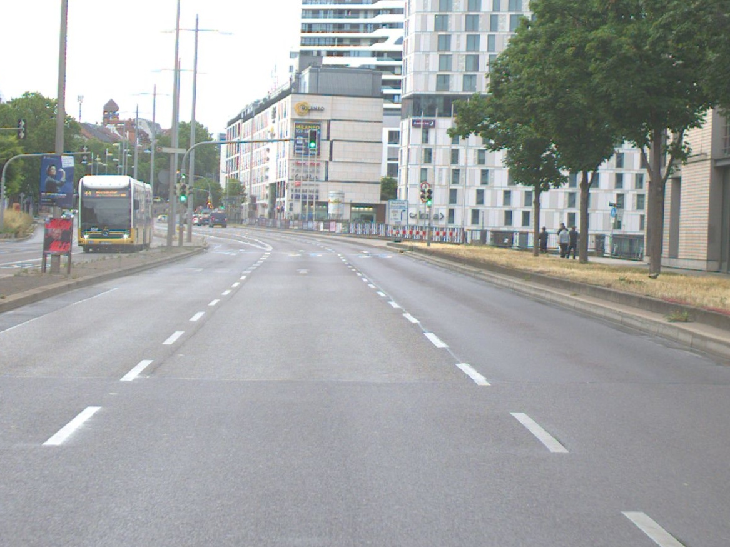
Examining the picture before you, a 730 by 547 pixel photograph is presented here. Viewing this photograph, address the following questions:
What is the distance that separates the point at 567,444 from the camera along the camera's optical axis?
14902 millimetres

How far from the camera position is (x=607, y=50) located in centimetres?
5785

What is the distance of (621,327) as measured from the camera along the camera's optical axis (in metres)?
31.5

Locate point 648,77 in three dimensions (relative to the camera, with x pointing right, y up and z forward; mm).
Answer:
(7414, 5099, 56173)

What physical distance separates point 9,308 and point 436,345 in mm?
9030

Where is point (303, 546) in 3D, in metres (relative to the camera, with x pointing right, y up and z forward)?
(-0.29, -1.28, 10.15)

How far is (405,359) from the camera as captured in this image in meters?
23.9

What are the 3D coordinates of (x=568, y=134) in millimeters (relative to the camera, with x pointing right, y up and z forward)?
(7223, 4890, 76109)

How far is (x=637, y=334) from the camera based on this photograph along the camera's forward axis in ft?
98.0

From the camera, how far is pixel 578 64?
58.6m

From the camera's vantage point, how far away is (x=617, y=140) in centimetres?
7246

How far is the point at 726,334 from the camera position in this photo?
1052 inches

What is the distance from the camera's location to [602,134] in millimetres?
72500
